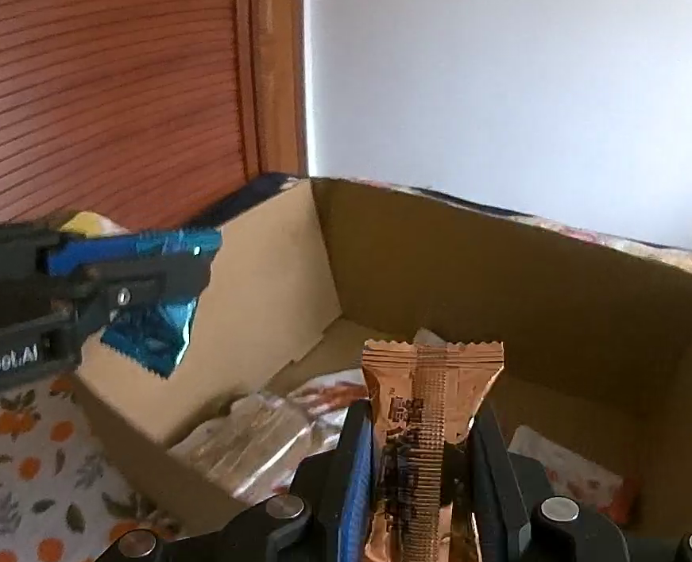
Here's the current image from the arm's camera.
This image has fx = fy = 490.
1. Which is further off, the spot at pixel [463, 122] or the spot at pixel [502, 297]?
The spot at pixel [463, 122].
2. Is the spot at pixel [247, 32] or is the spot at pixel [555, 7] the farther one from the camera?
The spot at pixel [555, 7].
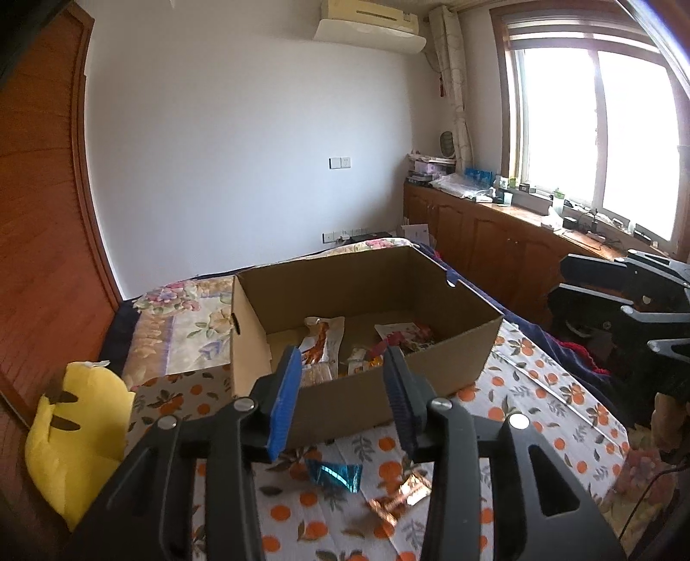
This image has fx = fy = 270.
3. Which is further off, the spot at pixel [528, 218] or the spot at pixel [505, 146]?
The spot at pixel [505, 146].
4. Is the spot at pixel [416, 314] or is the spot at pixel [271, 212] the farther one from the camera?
The spot at pixel [271, 212].
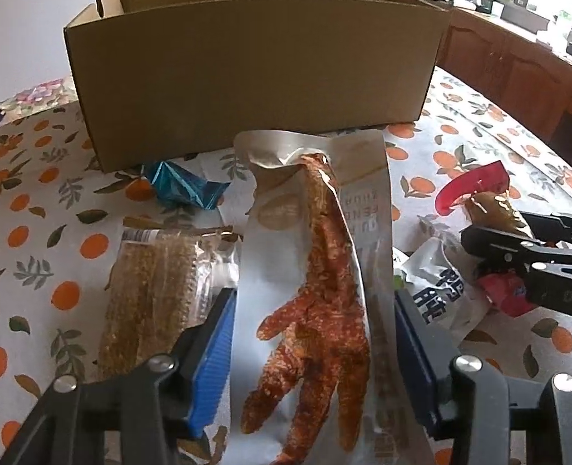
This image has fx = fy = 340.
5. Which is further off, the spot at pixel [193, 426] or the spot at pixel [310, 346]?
The spot at pixel [310, 346].
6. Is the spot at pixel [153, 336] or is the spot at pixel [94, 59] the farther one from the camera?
The spot at pixel [94, 59].
